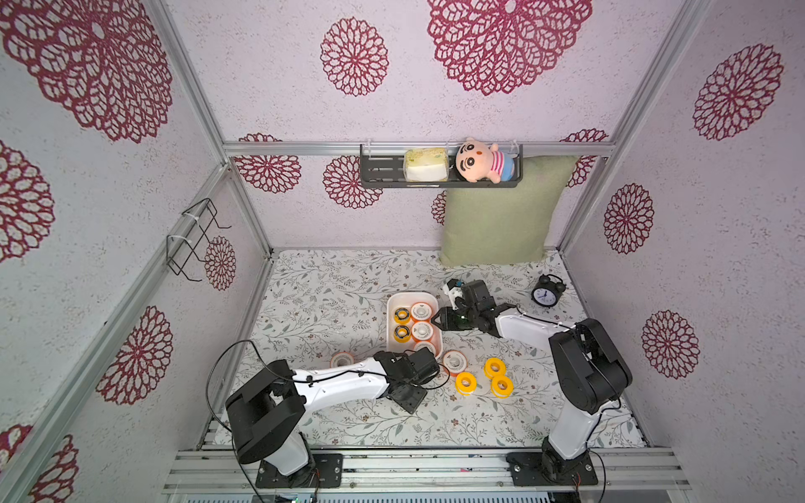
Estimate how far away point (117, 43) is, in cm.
61.3
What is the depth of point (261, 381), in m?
0.463
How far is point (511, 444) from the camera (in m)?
0.797
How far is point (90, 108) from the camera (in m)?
0.560
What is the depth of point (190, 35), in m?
0.743
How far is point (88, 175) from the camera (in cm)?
55.7
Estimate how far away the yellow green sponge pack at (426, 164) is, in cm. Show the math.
Endpoints: (403, 164), (449, 164)
Physical span ≈ 13.3 cm
Apparent span = 449 - 403 = 46 px
Focal length ≈ 310 px
Distance = focal length · physical span / apparent span = 310 · 13.3 / 46 = 89.6 cm
